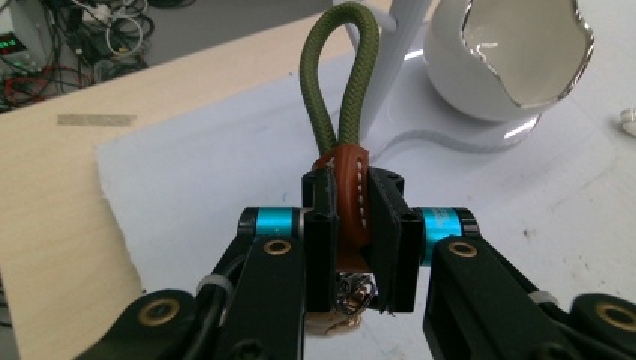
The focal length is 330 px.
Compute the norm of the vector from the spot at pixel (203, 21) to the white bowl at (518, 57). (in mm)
1172 millimeters
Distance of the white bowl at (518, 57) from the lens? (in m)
0.317 meters
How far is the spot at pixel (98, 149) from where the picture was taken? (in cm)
27.6 centimeters
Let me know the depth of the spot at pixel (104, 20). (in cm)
110.1 centimeters
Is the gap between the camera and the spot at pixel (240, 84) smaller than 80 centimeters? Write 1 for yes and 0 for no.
1
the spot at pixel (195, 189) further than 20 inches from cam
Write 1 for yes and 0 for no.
0
